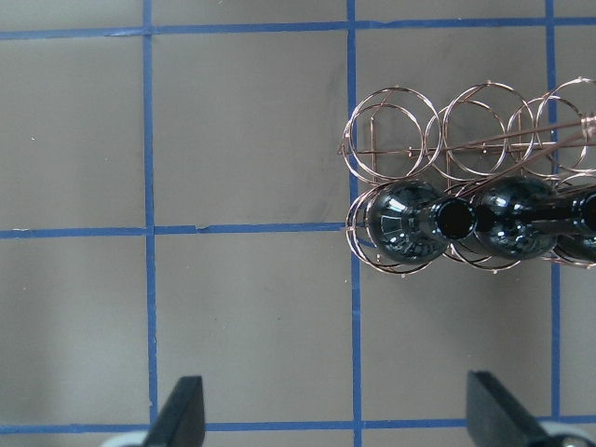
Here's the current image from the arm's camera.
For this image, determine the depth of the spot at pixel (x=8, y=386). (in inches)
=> 20.3
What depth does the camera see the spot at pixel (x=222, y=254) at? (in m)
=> 0.511
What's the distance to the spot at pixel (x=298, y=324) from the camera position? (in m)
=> 0.511
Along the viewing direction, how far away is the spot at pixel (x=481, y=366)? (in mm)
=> 510
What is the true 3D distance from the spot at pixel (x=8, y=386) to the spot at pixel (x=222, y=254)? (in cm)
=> 30.5
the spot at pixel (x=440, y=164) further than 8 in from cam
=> Yep
